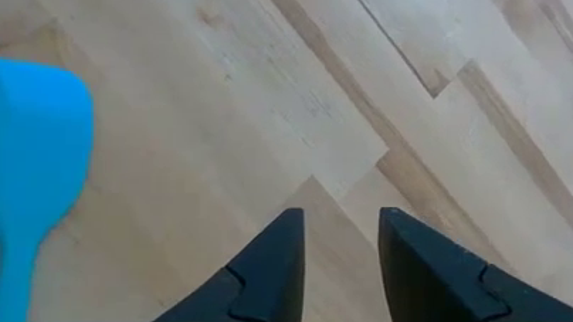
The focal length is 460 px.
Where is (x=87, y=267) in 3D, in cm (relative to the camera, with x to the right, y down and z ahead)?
(-7.7, 4.1, 18.2)

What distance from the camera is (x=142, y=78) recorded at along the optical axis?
20.0cm

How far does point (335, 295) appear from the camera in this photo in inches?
8.62

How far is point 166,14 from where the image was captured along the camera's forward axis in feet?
0.683

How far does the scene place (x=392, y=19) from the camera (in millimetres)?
256

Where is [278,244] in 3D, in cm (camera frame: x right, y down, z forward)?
(-0.1, 1.5, 8.4)

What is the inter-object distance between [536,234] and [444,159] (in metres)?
0.080

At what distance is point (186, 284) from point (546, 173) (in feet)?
0.750

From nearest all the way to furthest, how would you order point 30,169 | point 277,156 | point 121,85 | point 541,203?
1. point 30,169
2. point 121,85
3. point 277,156
4. point 541,203

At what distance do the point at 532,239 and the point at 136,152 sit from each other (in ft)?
0.752

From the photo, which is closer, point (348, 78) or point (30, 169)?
point (30, 169)

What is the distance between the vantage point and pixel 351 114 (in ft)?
0.776

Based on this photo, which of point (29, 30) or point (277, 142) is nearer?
point (29, 30)

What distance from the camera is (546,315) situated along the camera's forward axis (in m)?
0.059

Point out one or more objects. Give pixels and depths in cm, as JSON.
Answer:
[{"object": "teal spatula", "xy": [26, 178], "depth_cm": 17.4}]

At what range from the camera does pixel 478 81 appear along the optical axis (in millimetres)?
274

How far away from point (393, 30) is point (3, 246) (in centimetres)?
21.0

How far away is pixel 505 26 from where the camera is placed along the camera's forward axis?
29.0 centimetres
